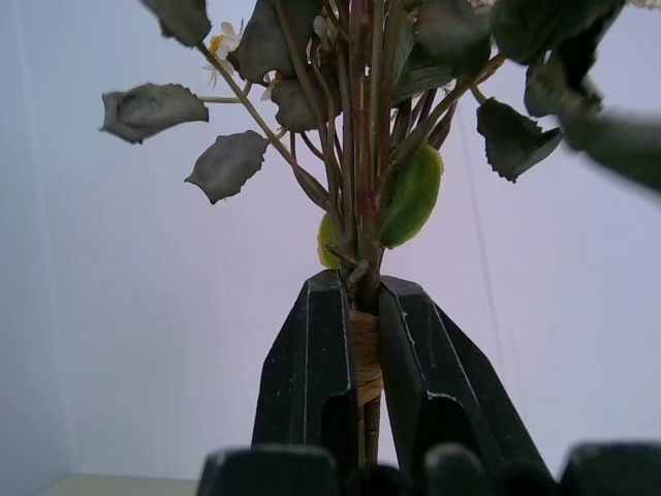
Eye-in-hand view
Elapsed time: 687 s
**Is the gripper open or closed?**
The gripper is closed around the bundle of stems.

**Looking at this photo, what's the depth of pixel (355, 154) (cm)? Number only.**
10.1

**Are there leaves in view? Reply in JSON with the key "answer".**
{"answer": "yes"}

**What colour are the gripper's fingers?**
The gripper's fingers are black.

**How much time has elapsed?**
687 seconds

